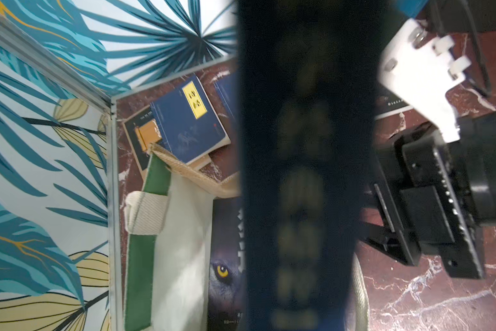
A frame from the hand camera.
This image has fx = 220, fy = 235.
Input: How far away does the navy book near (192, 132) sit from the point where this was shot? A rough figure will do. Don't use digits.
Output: forty-eight centimetres
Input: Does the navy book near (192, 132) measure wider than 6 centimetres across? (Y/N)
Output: Y
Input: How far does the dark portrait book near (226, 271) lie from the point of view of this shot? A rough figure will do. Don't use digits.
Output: thirty-five centimetres
